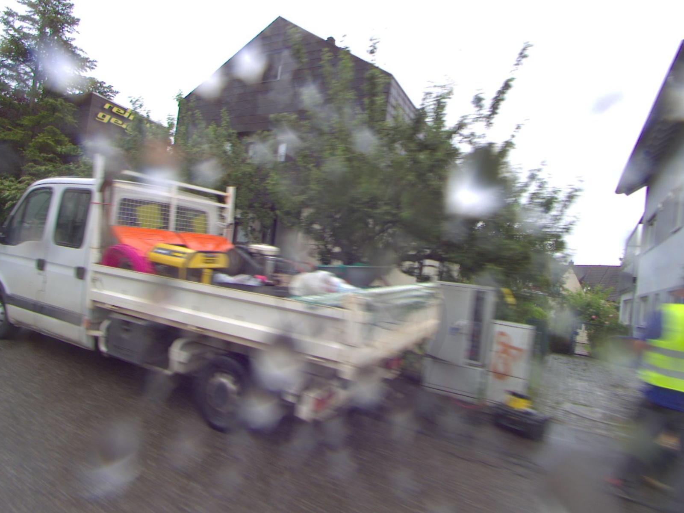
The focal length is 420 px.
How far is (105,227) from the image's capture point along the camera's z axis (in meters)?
4.51

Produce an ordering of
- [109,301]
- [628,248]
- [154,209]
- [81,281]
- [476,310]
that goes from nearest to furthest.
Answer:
[109,301]
[81,281]
[154,209]
[476,310]
[628,248]

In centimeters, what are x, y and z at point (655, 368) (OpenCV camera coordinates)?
(227, 78, 309)

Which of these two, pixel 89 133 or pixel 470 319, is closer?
pixel 470 319

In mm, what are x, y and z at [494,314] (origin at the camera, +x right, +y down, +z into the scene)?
(2031, 747, 5649)

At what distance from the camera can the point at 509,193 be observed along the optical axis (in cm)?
594

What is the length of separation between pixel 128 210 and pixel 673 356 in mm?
5130

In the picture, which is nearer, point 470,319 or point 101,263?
point 101,263

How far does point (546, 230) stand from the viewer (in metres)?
6.64

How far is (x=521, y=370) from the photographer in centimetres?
528

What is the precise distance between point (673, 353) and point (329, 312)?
95.9 inches

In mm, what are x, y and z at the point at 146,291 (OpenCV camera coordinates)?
(-1871, 324, 4002)

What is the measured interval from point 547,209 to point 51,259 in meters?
5.92

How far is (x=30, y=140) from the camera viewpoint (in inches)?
719

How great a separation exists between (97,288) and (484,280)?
4758mm

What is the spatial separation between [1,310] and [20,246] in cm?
95

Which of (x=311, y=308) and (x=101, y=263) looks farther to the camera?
(x=101, y=263)

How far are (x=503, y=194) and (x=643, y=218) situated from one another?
1590 centimetres

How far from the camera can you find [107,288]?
428cm

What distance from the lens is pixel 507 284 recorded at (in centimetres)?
573

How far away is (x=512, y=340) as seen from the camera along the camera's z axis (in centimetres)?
539

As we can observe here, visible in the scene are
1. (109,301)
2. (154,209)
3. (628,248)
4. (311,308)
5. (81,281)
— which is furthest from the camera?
(628,248)

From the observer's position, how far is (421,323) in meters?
4.06
